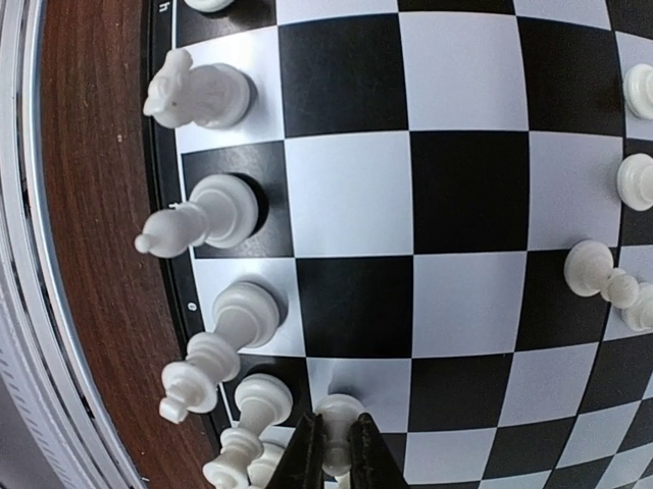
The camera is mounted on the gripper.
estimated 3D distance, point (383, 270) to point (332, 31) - 0.064 meters.
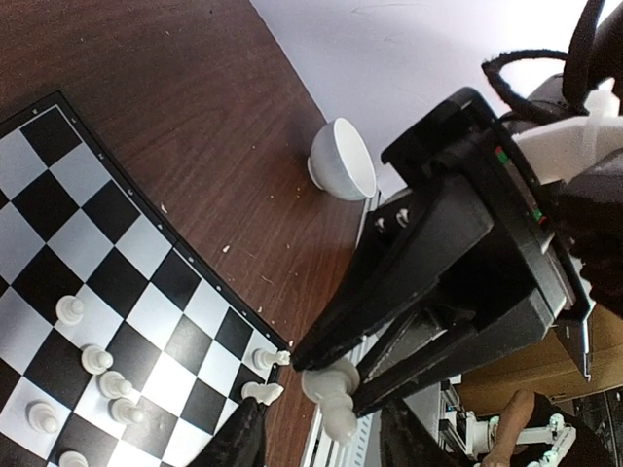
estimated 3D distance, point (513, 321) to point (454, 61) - 0.543 meters.
